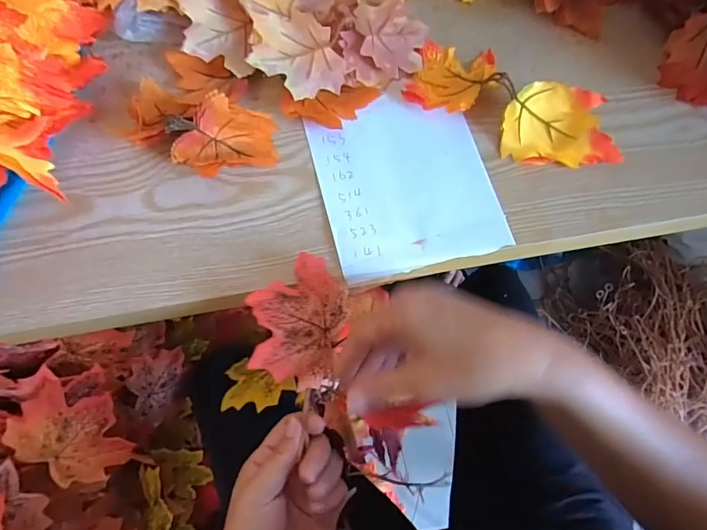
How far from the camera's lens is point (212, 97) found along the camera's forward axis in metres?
0.348

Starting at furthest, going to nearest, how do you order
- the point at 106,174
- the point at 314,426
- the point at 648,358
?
the point at 648,358
the point at 106,174
the point at 314,426

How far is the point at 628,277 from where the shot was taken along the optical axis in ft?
3.192

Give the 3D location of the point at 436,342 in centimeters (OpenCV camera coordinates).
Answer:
(4.8, 4.4, 25.4)

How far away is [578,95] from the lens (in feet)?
1.200

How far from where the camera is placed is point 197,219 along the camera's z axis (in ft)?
1.215

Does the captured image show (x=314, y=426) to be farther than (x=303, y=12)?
No

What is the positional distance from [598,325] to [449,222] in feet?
2.596

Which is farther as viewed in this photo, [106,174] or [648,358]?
[648,358]

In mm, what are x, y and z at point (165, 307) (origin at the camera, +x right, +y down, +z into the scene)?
(-140, 32, 344)

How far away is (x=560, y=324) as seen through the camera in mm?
1000

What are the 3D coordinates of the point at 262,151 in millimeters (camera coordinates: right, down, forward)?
(-77, -97, 386)

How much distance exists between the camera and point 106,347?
0.436 meters

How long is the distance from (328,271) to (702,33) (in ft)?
1.312

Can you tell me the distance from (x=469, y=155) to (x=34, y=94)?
334mm

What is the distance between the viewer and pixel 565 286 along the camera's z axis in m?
1.129

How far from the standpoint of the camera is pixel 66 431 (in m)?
0.396

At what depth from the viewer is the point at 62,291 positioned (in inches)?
13.80

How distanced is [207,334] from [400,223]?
36.6cm

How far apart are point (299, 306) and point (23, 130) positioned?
0.251 m

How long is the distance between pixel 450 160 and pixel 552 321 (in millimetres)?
743

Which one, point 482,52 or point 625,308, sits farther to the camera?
point 625,308

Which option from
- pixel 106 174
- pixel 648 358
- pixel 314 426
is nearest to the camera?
pixel 314 426
